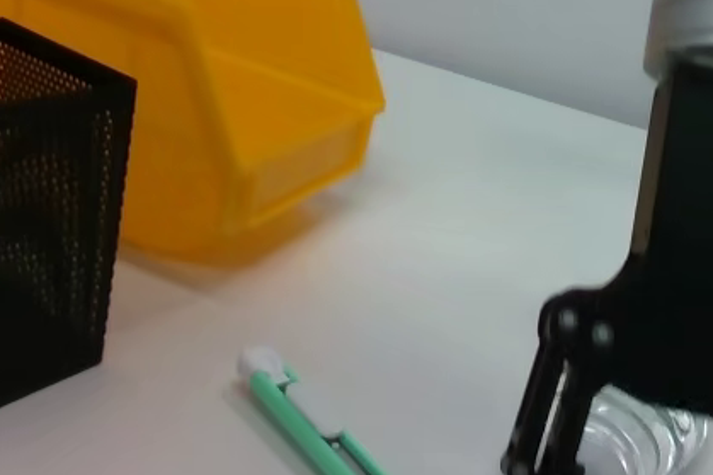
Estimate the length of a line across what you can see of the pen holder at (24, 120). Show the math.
Physical size: about 12.4 cm
Edges: (28, 31), (28, 392)
Apparent size = 392 - 31 = 361 px
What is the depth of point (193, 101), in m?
0.425
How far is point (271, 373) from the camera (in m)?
0.374
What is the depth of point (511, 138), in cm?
73.3
